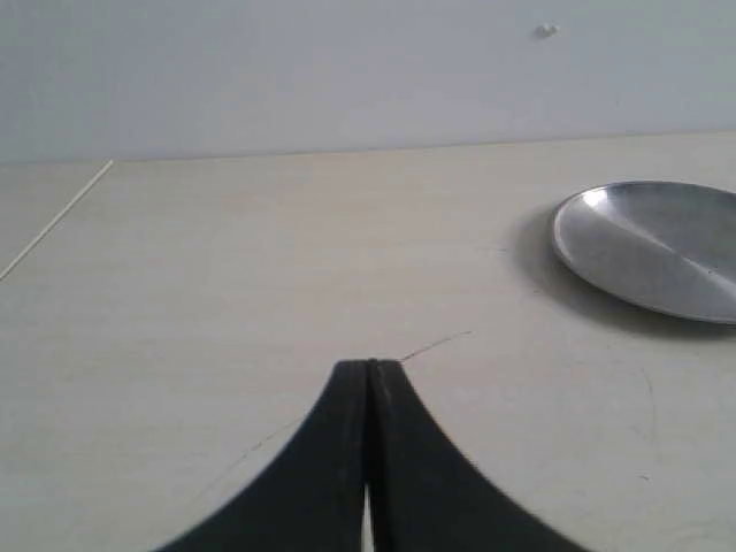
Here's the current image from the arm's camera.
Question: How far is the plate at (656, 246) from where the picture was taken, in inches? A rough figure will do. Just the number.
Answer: 19

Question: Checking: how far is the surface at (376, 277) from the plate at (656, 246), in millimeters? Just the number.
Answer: 233

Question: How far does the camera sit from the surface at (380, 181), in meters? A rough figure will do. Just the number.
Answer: 0.62

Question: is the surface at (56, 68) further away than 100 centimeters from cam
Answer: No.

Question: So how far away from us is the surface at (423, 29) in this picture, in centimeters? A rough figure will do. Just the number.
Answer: 61

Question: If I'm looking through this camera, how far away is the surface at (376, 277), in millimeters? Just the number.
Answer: 463

